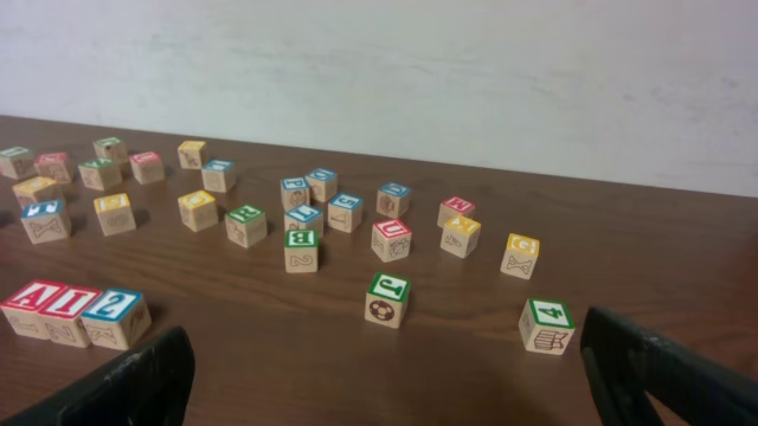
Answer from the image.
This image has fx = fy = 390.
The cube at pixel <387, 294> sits 219 mm from the gripper's fingertips.
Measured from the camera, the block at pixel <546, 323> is 294 mm away.
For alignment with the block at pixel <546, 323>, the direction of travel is right.
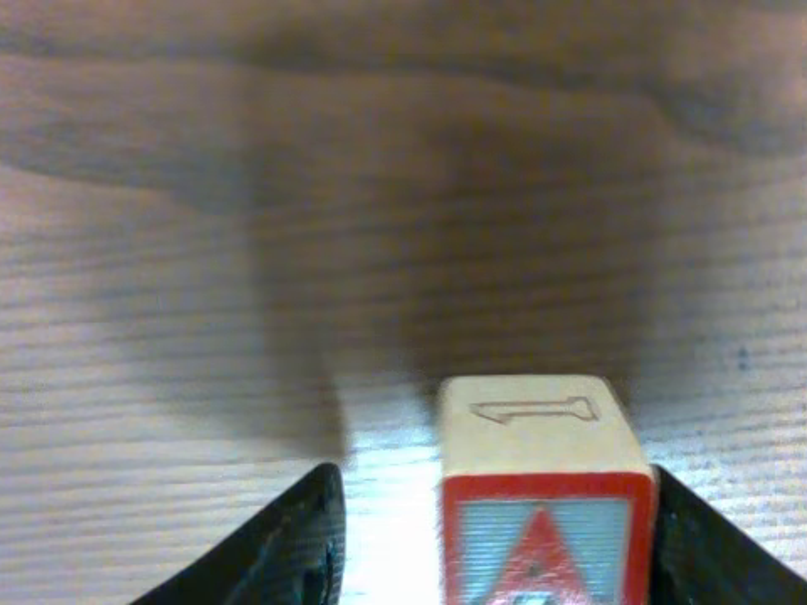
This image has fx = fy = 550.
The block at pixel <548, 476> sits 27 mm from the gripper's fingertips.
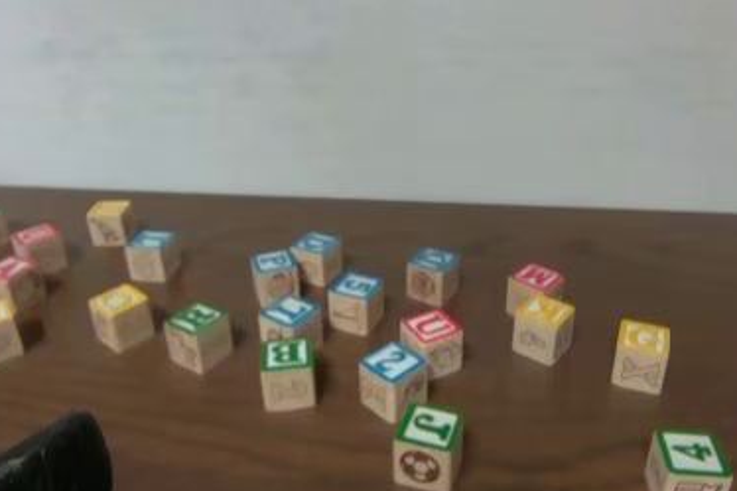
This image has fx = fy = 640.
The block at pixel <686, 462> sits 264 mm from the gripper's fingertips.
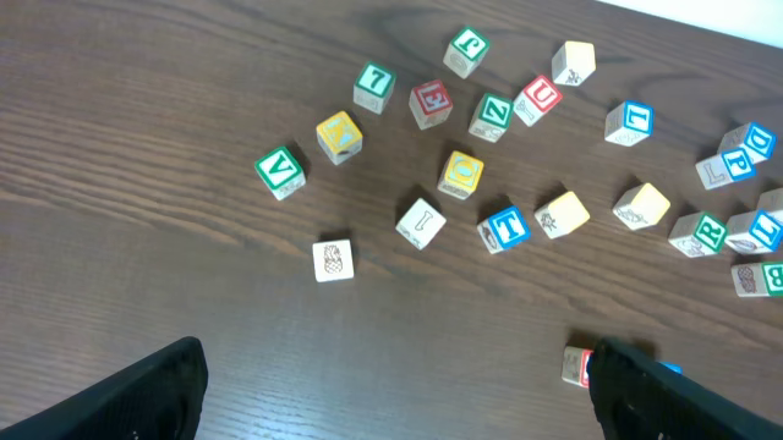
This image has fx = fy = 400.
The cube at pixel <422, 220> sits 246 mm from the gripper's fingertips.
